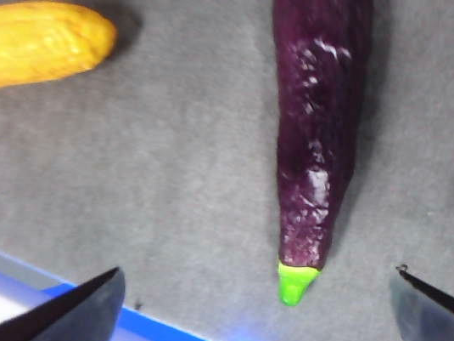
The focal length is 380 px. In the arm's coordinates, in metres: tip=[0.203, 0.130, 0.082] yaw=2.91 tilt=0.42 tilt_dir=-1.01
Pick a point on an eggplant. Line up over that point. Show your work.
Eggplant: at (321, 36)
Where the gripper would land: (291, 250)
Gap right in the picture ≈ 0.014 m
Gap up in the picture ≈ 0.091 m
Picture right, in the arm's axes = (cos(yaw), sin(yaw)) = (cos(2.91), sin(2.91)) = (-0.973, 0.230)
Picture up, in the arm's axes = (-sin(yaw), cos(yaw)) = (-0.230, -0.973)
Move = gap right × picture right + gap up × picture up = 0.014 × (-0.973, 0.230) + 0.091 × (-0.230, -0.973) = (-0.035, -0.085) m
New position = tip + move = (0.203, 0.130) + (-0.035, -0.085) = (0.168, 0.045) m
Distance to move = √((-0.035)² + (-0.085)²) = 0.092 m
Lined up before moving (within 0.02 m)? 0.092 ≥ 0.02, so no
